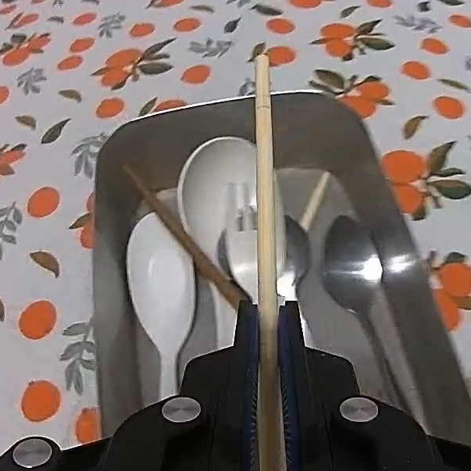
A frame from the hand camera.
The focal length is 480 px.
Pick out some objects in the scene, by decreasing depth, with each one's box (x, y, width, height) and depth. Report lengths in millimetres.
- metal spoon: [322, 215, 87, 195], 225 mm
- white plastic spoon: [177, 137, 79, 211], 220 mm
- metal fork: [223, 182, 36, 120], 204 mm

